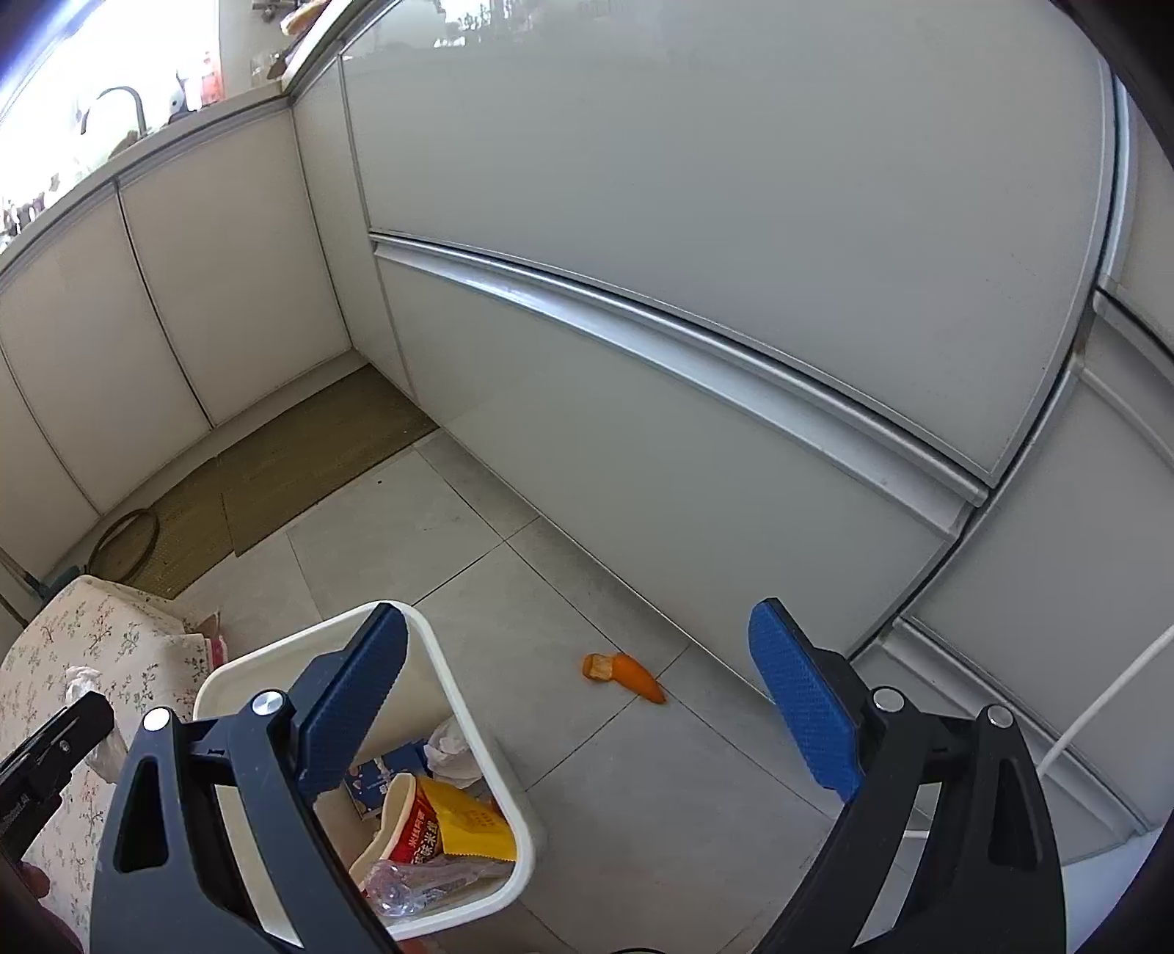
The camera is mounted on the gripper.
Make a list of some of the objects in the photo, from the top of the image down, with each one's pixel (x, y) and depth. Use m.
white cabinet: [351, 302]; 0.788 m
white cabinet: [715, 480]; 0.299 m
brown floor mat: [238, 498]; 0.754 m
orange carrot piece: [621, 668]; 0.502 m
white trash bin: [425, 693]; 0.367 m
crumpled white tissue: [449, 756]; 0.362 m
blue package: [367, 783]; 0.362 m
yellow snack wrapper: [468, 826]; 0.281 m

